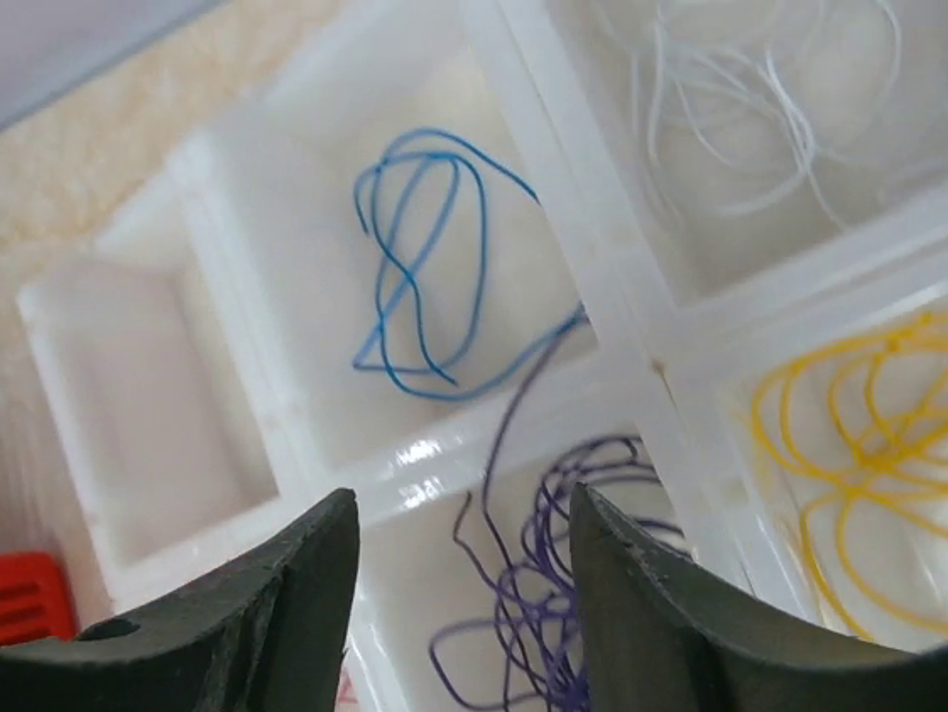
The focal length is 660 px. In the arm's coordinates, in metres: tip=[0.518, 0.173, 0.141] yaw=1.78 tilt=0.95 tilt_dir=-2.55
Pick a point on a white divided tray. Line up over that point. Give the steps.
White divided tray: pixel (945, 582)
Where the gripper would land: (595, 465)
Offset right in the picture: about 0.108 m
Offset up in the picture: about -0.033 m
Picture right, in the arm's axes = (cos(yaw), sin(yaw)) = (cos(1.78), sin(1.78)) = (-0.208, 0.978)
Picture up, in the arm's axes = (-sin(yaw), cos(yaw)) = (-0.978, -0.208)
Move = offset right * picture right + offset up * picture up = 0.108 * (-0.208, 0.978) + (-0.033) * (-0.978, -0.208) = (0.010, 0.112) m
New position = tip + move = (0.518, 0.173) + (0.010, 0.112) = (0.528, 0.285) m
Length of the move = sqrt(0.010^2 + 0.112^2) = 0.112 m
Already lined up (within 0.02 m)? 0.112 >= 0.02, so no
